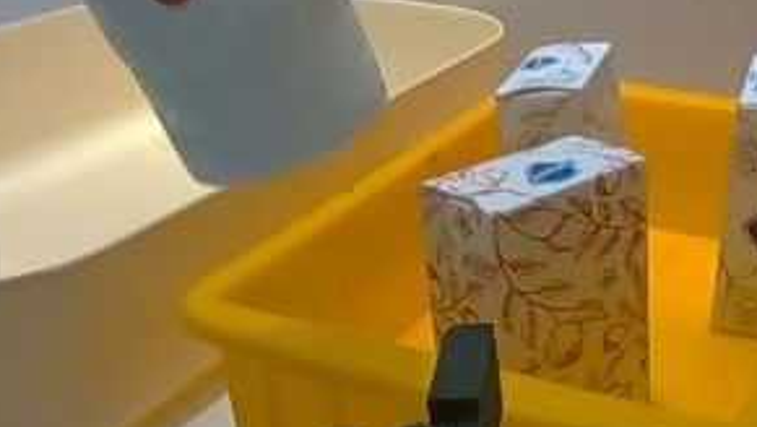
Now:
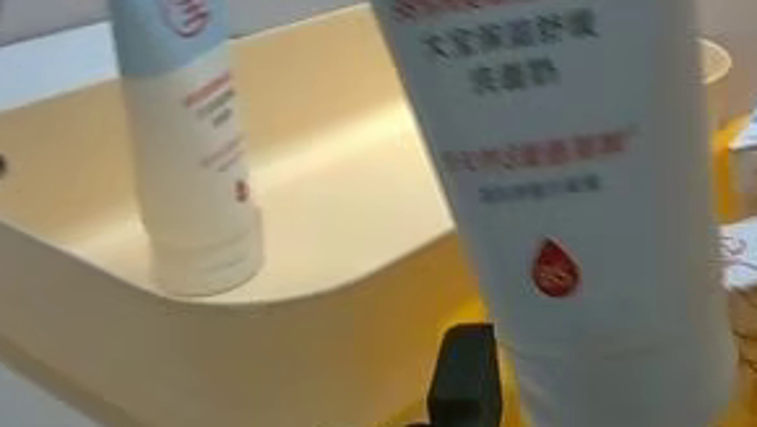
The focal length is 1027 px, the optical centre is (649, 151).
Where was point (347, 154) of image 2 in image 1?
[96, 159]
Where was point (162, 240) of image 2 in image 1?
out of view
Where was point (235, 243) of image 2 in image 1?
out of view
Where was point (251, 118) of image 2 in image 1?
out of view
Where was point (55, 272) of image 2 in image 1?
out of view
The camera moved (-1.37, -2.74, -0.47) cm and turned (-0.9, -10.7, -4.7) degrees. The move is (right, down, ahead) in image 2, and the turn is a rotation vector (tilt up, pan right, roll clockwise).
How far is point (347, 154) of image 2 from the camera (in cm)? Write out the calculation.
Same point in image 1: (96, 159)
Lens distortion: small
Corrected for the turn = (96, 159) rotated by (0.9, 10.7, 4.7) degrees = (325, 108)
Disparity in y = 108 - 154 = -46 px
Pixels from centre = 108 - 151 = -43 px
Depth = (focal length * move down - pixels from centre * move ahead) / disparity = (1027 * (-2.74) - (-43) * (-0.47)) / (-46) = (-2813.98 - 20.21) / (-46) = -2834.19 / (-46) = 61.6 cm
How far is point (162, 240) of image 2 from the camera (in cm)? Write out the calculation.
Same point in image 1: out of view, so can't triangulate
Estimated depth ≈ 45.9 cm
